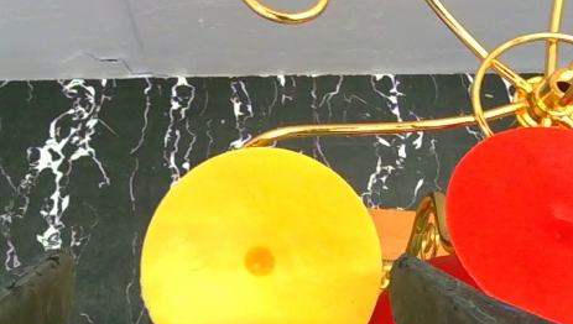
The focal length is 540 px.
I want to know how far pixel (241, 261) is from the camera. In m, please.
Roughly 0.169 m.
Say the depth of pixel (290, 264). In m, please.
Roughly 0.167 m.
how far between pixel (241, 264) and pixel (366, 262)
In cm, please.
Roughly 3.9 cm.
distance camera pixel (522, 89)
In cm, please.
Roughly 20.5 cm.
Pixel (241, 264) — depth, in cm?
Roughly 16.8 cm.
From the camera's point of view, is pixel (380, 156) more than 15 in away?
Yep.
